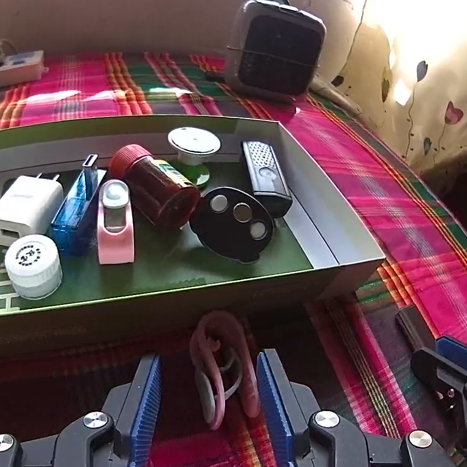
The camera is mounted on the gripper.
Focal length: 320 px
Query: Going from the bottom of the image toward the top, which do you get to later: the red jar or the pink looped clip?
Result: The red jar.
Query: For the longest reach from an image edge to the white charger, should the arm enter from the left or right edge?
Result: Right.
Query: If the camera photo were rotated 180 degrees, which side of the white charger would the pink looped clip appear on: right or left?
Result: Left.
